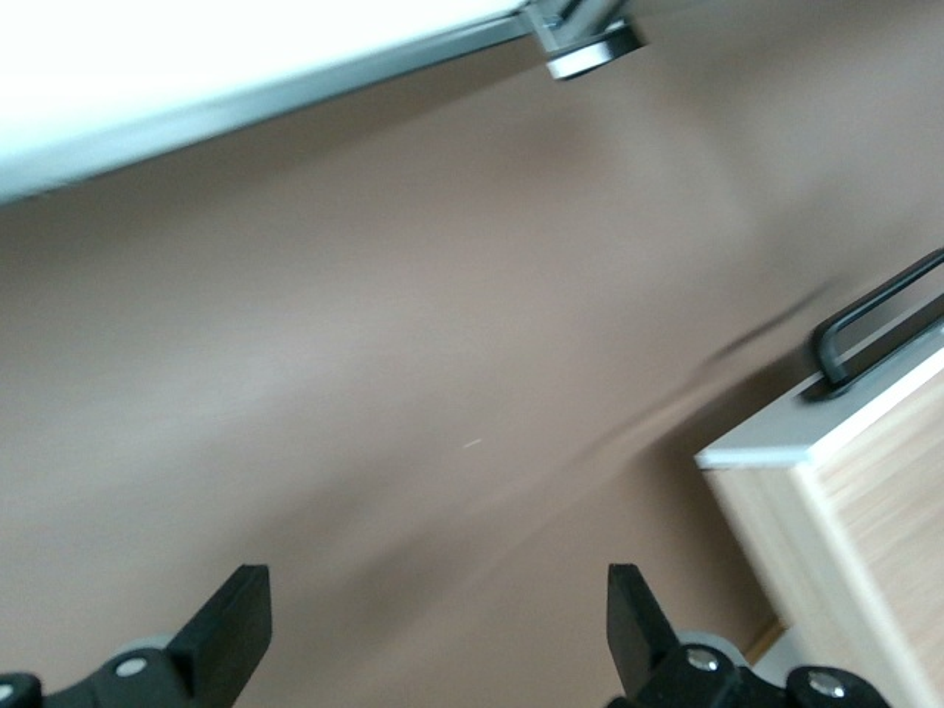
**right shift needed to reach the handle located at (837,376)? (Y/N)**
Y

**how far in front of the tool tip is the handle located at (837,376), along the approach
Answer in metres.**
Approx. 0.179 m

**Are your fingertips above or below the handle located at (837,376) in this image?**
Below

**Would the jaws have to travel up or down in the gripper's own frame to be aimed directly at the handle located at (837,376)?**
Up

